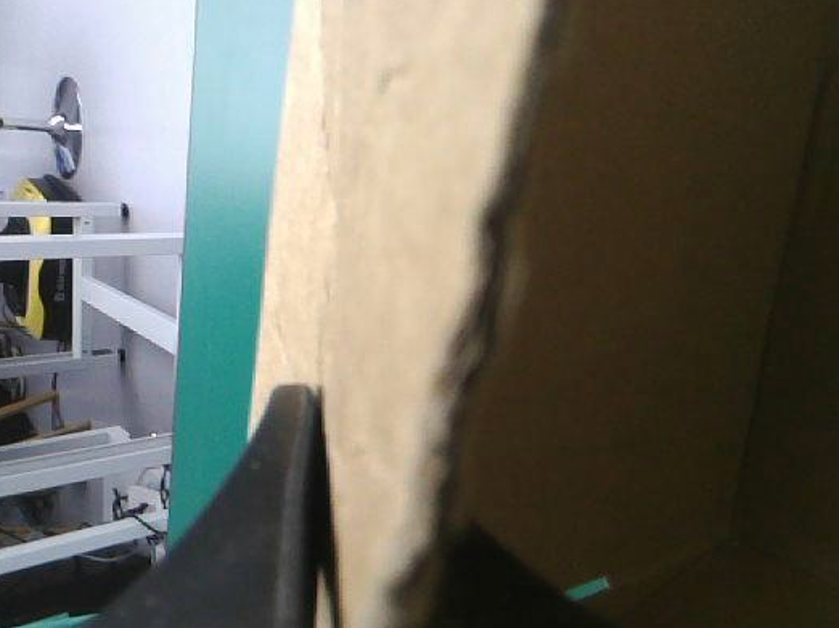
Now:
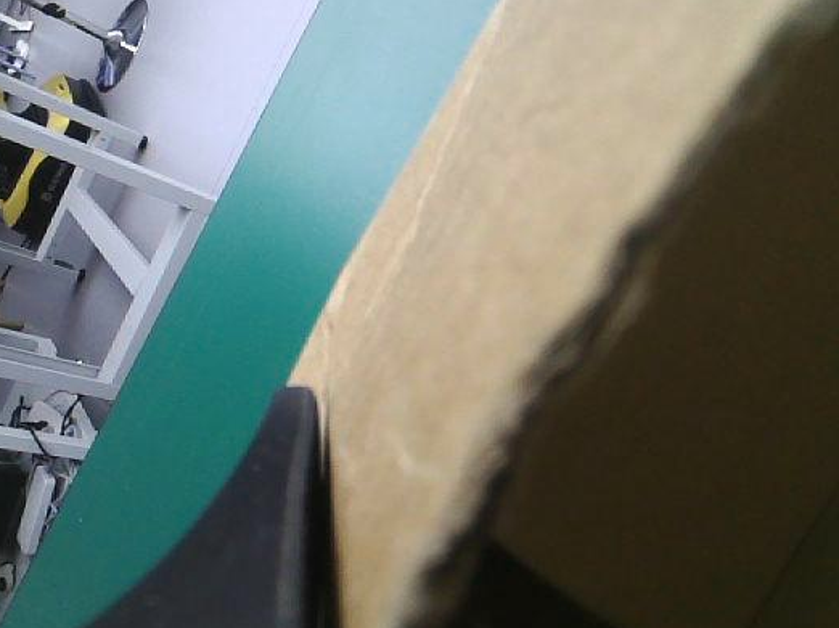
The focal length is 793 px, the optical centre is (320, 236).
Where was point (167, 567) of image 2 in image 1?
on the gripper
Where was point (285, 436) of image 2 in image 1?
on the gripper
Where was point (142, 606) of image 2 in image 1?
on the gripper
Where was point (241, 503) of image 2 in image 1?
on the gripper
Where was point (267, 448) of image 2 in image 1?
on the gripper
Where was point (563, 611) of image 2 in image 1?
on the gripper
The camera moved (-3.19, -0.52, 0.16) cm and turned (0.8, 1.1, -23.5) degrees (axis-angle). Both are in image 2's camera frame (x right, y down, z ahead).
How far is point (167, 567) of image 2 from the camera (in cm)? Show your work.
Same point in image 1: it moves with the camera, so can't triangulate
Estimated depth ≈ 7.3 cm
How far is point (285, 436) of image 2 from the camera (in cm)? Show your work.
Same point in image 1: it moves with the camera, so can't triangulate
Estimated depth ≈ 9.9 cm
